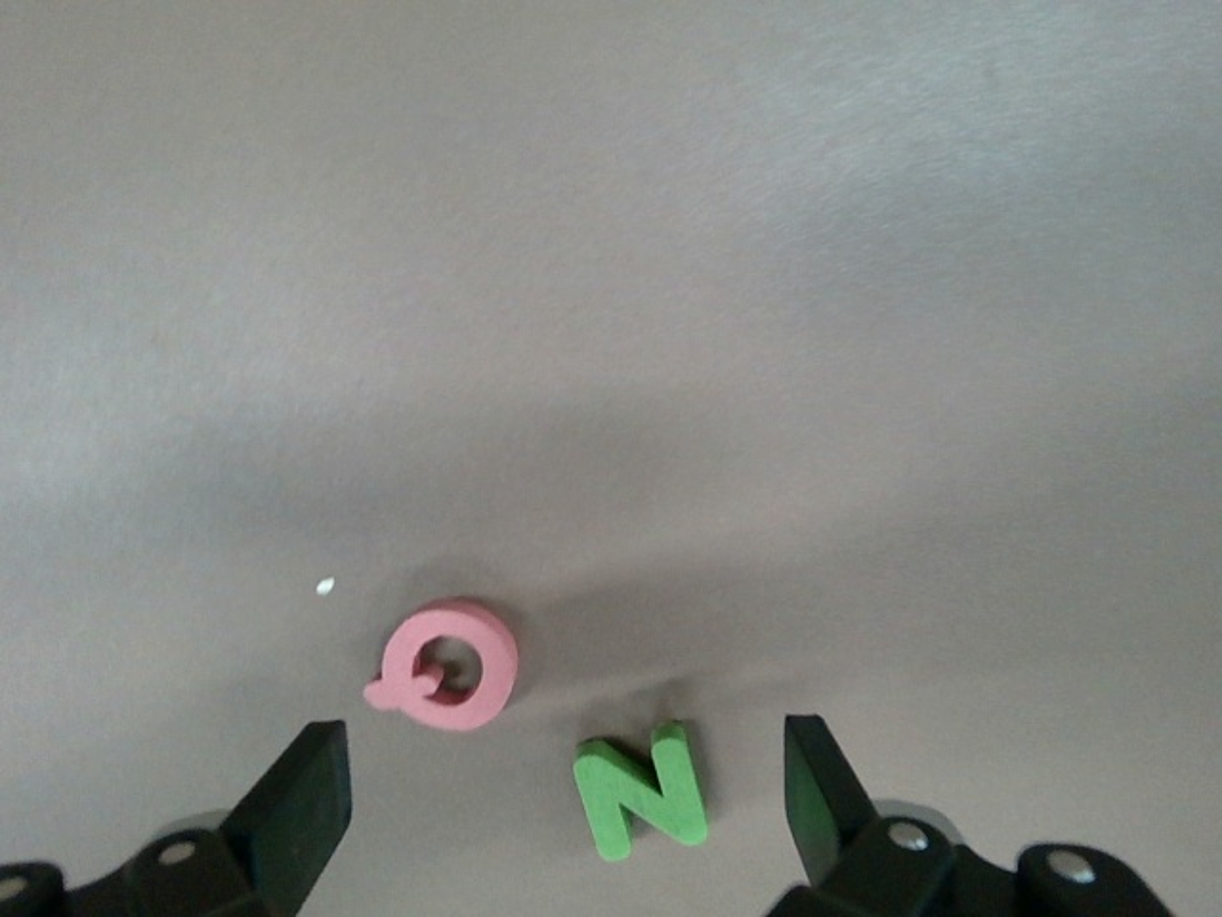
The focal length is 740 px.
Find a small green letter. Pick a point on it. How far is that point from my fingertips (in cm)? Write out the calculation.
Where the fingertips would meet: pixel (566, 730), depth ≈ 16.4 cm
Small green letter: pixel (617, 788), depth ≈ 18.6 cm
Forward = object depth - fingertip depth = 18.6 - 16.4 = 2.2 cm
Right of the fingertips ≈ 1.1 cm
Down from the fingertips ≈ 2.3 cm
Distance = √(forward² + right² + down²) = √(2.2² + 1.1² + 2.3²) = 3.4 cm
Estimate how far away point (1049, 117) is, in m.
0.16
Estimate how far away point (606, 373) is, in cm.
17.4
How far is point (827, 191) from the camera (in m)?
0.16
